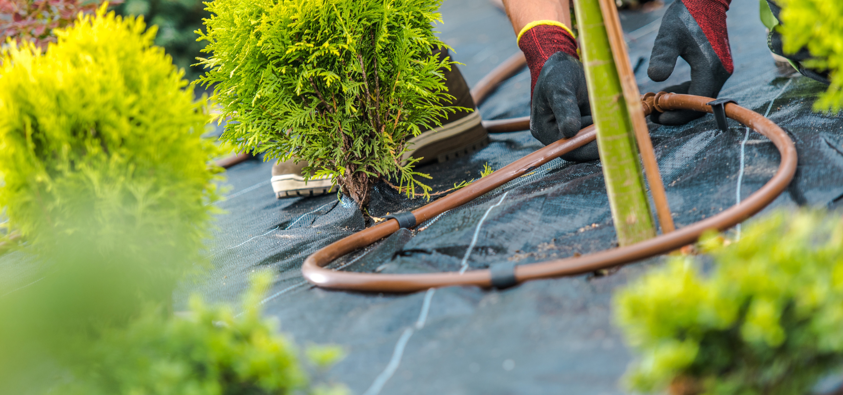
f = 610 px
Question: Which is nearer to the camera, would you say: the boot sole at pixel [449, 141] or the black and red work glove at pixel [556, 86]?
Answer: The black and red work glove

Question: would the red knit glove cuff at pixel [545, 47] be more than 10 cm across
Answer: Nope

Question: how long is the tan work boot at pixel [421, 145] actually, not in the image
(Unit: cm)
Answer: Approx. 31.9 cm

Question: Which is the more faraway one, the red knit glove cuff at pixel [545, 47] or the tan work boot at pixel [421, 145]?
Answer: The tan work boot

